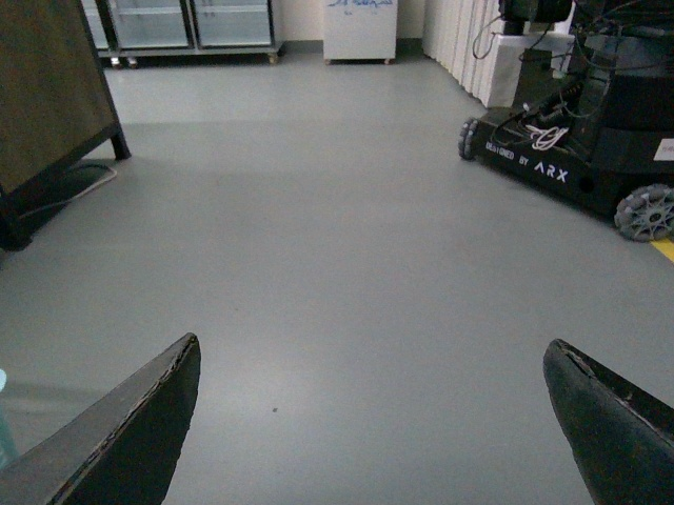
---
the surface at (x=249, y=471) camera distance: 618 mm
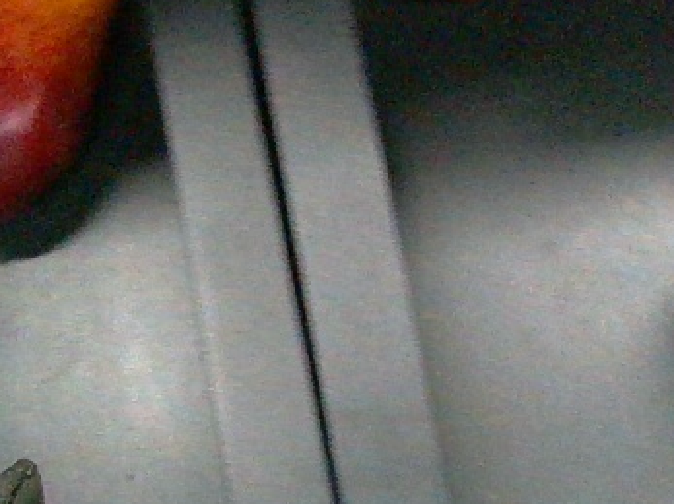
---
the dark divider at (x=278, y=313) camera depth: 196 mm
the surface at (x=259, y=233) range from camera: 202 mm
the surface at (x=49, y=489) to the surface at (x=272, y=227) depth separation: 52 mm
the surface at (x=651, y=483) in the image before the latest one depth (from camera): 71 mm
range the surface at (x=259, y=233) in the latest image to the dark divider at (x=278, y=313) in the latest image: 22 mm
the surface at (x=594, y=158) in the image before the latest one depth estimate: 1077 mm
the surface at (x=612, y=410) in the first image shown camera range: 78 mm
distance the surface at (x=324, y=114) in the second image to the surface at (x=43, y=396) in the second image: 144 mm
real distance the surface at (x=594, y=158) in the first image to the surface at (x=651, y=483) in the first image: 1215 mm
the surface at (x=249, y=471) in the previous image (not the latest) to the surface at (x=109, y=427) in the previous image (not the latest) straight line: 628 mm
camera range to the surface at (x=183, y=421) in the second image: 260 mm
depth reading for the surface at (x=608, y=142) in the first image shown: 1040 mm
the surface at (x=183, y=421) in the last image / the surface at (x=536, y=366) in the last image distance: 120 mm
